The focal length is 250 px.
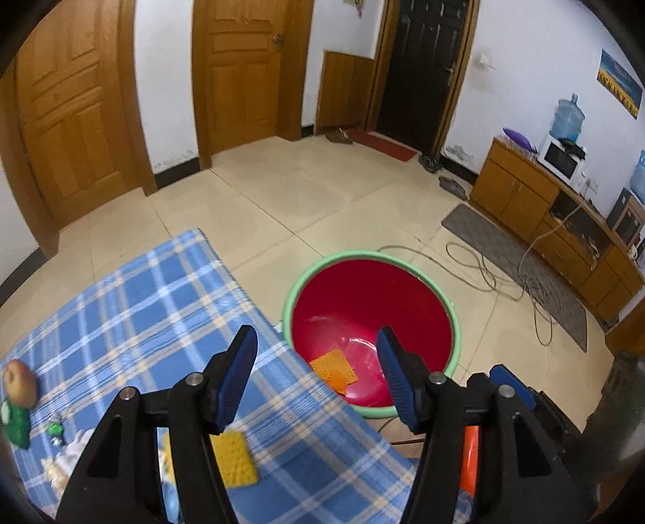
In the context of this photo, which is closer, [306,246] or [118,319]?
[118,319]

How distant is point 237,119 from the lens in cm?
171.3

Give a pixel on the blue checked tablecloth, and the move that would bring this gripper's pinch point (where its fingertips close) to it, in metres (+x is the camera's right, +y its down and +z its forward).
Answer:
[133,306], offset (-0.252, 0.020, 0.133)

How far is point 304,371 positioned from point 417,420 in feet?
0.649

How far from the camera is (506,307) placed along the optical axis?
1017mm

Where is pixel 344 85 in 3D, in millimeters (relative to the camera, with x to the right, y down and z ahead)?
(238, -1757, 1935)

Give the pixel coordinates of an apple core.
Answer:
(19, 381)

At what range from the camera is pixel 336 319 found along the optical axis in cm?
50.8

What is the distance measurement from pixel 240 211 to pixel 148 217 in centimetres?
59.5

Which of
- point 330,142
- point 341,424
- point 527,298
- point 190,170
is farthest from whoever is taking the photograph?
point 330,142

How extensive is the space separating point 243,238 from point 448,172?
198.9 cm

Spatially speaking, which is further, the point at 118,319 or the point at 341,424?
the point at 118,319

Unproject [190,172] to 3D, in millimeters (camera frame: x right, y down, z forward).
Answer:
(-930, -676, 1522)

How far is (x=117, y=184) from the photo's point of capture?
4.128ft

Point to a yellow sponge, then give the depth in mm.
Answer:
(234,460), 161 mm

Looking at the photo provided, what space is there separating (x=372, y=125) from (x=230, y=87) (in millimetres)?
1682

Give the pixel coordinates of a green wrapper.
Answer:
[16, 423]

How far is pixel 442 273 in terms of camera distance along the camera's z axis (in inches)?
44.24

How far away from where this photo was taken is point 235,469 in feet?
0.509

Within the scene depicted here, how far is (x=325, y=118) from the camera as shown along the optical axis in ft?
6.961

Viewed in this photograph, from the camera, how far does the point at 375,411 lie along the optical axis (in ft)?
0.783

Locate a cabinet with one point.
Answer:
(544, 210)
